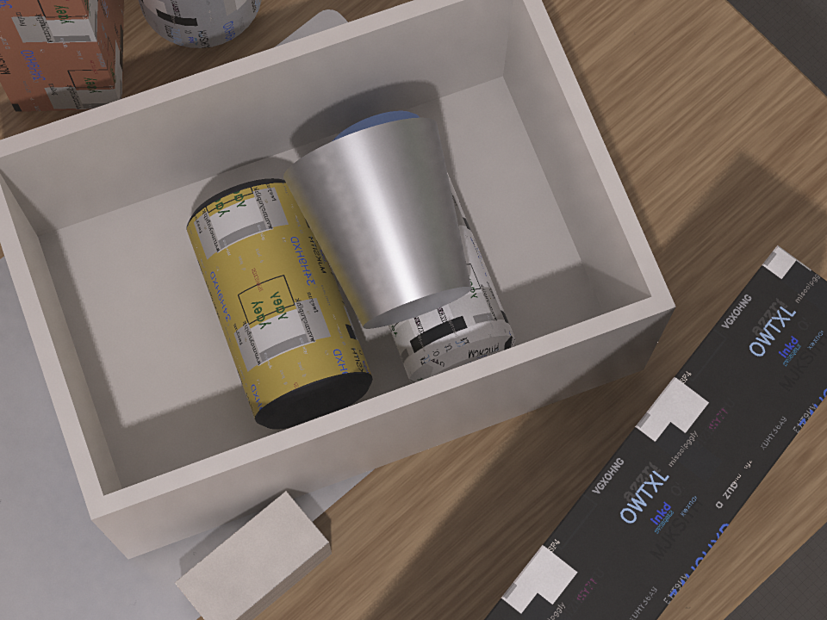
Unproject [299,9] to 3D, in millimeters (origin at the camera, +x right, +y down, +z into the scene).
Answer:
(-67, -178, 1050)

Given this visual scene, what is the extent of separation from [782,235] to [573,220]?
12.4 centimetres

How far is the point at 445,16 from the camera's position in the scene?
93.0 cm

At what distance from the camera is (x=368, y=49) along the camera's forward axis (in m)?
0.93

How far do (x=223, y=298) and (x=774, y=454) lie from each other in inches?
12.49

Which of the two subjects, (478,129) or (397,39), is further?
(478,129)

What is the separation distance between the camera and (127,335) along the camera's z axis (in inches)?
38.89

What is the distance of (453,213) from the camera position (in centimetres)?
89.7

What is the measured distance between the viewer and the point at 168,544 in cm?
95.7

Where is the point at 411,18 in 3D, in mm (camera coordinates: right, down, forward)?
(-1, -150, 917)

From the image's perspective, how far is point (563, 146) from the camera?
37.25 inches

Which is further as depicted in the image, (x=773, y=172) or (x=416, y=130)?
(x=773, y=172)

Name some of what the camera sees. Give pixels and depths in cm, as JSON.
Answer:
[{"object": "cup", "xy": [385, 220], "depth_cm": 87.2}, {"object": "block", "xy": [256, 563], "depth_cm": 91.6}]

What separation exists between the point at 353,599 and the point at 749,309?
0.29m

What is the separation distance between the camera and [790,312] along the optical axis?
78.3 centimetres

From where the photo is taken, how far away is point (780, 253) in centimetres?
79.1

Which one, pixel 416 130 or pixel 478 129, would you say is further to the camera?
pixel 478 129

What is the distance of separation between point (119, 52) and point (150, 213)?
0.320 feet
